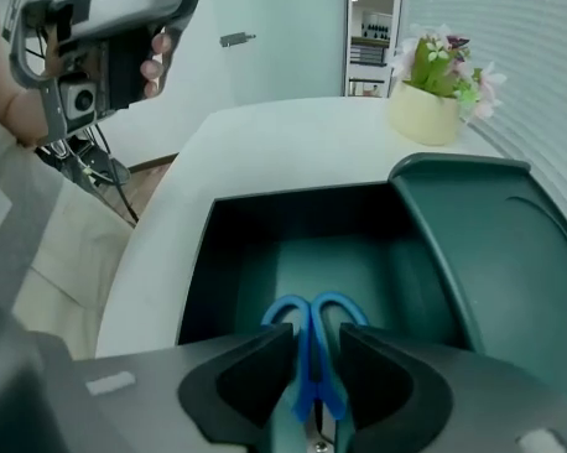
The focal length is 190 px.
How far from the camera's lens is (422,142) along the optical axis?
0.236 metres

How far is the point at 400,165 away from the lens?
95mm

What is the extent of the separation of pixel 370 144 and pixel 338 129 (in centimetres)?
6.7

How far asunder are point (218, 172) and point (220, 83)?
1.603 m

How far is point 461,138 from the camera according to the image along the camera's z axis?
0.243 meters

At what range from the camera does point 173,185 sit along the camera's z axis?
0.248 metres

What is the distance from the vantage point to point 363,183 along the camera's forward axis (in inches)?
4.35

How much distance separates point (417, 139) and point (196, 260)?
0.336m

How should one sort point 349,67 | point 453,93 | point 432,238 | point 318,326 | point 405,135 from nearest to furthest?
point 432,238
point 318,326
point 453,93
point 405,135
point 349,67

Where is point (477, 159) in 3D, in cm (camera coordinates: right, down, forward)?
(12.7, -4.8, 8.1)

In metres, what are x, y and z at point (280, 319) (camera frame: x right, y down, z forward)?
(-0.004, 0.071, 0.134)

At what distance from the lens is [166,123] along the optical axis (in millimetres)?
1535

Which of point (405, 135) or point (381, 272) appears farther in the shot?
point (405, 135)

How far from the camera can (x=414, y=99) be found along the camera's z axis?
0.683 ft

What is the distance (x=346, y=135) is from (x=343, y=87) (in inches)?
62.52

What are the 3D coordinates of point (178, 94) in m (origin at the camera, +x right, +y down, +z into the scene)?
(-0.930, -1.113, 1.358)

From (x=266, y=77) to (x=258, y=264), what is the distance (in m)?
1.701

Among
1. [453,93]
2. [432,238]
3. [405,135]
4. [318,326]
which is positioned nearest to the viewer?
[432,238]

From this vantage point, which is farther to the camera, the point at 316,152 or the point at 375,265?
the point at 316,152

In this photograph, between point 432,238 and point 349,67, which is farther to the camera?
point 349,67

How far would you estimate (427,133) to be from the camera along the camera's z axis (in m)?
0.221

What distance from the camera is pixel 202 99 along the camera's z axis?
4.650ft

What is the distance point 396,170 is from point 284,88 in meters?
1.709
